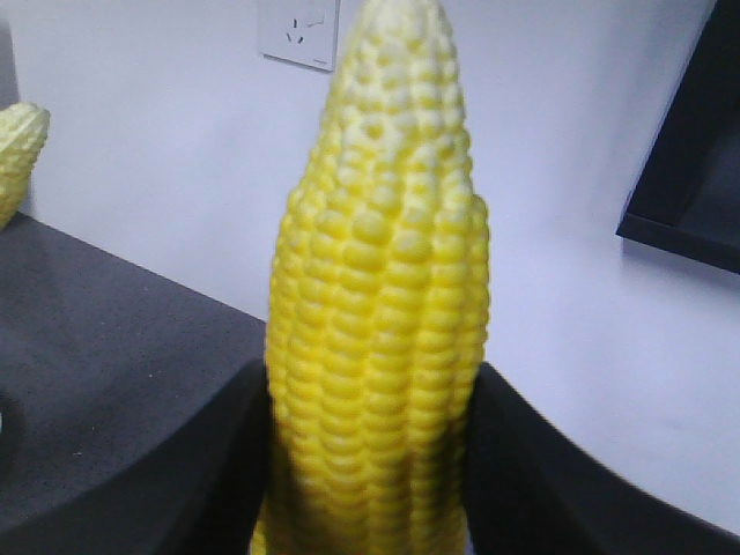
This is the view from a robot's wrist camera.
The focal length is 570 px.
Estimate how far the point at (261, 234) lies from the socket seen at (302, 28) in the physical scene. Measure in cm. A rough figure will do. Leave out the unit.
26

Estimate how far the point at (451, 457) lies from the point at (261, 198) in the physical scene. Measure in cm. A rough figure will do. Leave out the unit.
65

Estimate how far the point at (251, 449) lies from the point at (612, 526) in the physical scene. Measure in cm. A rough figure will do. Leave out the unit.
6

